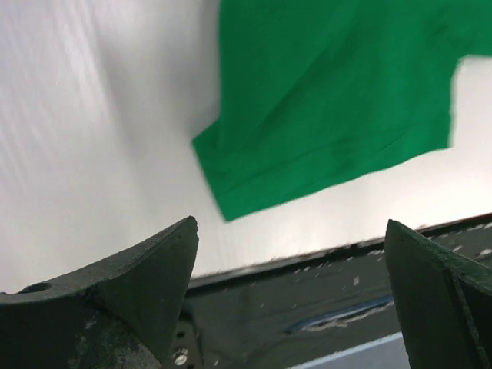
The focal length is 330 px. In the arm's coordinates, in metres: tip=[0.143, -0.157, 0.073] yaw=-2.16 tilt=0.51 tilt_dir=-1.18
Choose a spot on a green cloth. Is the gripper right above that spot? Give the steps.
Green cloth: pixel (337, 65)
Going straight down, the gripper lands at: (258, 169)
Error right in the picture ≈ 0.047 m
Error up in the picture ≈ 0.060 m
Picture right, in the arm's axes = (cos(yaw), sin(yaw)) = (cos(-2.16), sin(-2.16)) = (-0.556, -0.831)
Picture up, in the arm's axes = (-sin(yaw), cos(yaw)) = (0.831, -0.556)
Move = error right × picture right + error up × picture up = 0.047 × (-0.556, -0.831) + 0.060 × (0.831, -0.556) = (0.024, -0.072) m
Goal = tip + move = (0.143, -0.157) + (0.024, -0.072) = (0.167, -0.229) m
Distance to move = √(0.024² + (-0.072)²) = 0.076 m
Lined up (within 0.02 m)? 0.076 ≥ 0.02, so no
